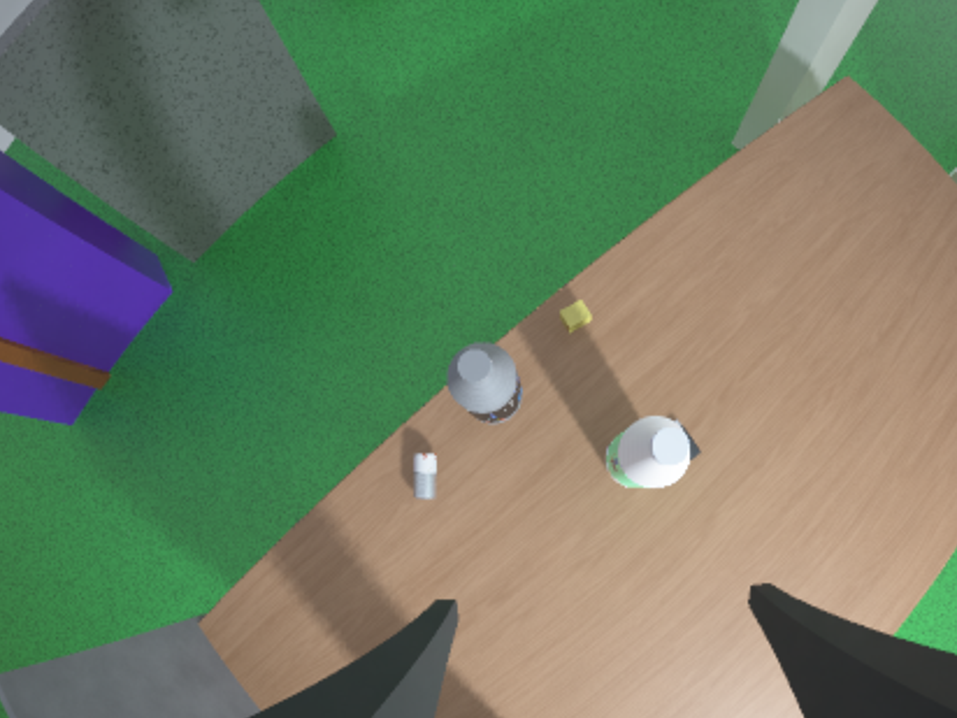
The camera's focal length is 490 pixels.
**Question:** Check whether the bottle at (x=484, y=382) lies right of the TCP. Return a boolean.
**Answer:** false

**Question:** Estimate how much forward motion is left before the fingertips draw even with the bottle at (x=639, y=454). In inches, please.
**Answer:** The bottle at (x=639, y=454) lies ahead of the gripper tips, along the gripper axis, by 11.7 in.

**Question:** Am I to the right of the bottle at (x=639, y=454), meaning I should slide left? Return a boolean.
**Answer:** false

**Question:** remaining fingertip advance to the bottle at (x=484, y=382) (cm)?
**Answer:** Projected onto the approach axis, the distance from the fingertips to the bottle at (x=484, y=382) comes to 33.8 cm.

